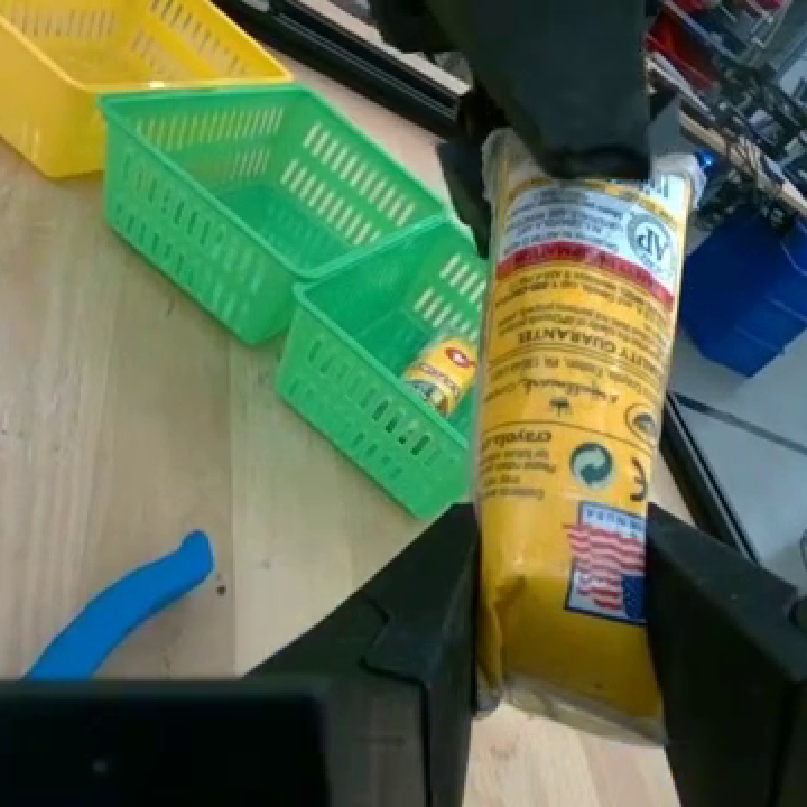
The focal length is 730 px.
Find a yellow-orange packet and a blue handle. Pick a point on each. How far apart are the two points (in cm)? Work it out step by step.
Yellow-orange packet: at (590, 234), depth ≈ 10.2 cm
Blue handle: at (167, 579), depth ≈ 21.3 cm
Difference across the image ≈ 13.1 cm
Depth difference = 21.3 − 10.2 = 11.1 cm
Straight-line distance = √(difference across the image² + depth difference²) = √(13.1² + 11.1²) = 17.2 cm
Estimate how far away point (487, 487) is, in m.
0.09
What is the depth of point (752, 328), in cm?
324.3
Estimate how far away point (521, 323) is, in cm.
10.0
